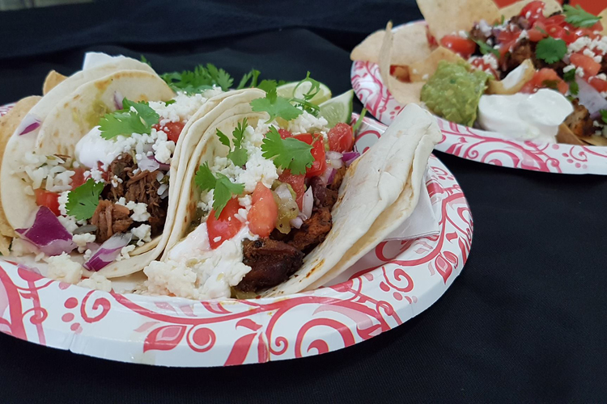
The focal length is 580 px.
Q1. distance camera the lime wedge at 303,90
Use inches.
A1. 14.6

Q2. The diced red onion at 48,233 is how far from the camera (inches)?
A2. 10.8

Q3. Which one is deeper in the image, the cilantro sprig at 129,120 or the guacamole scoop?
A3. guacamole scoop

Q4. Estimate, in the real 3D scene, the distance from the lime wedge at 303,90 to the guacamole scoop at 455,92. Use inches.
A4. 4.7

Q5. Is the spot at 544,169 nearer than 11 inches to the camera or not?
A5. no

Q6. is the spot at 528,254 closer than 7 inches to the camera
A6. no

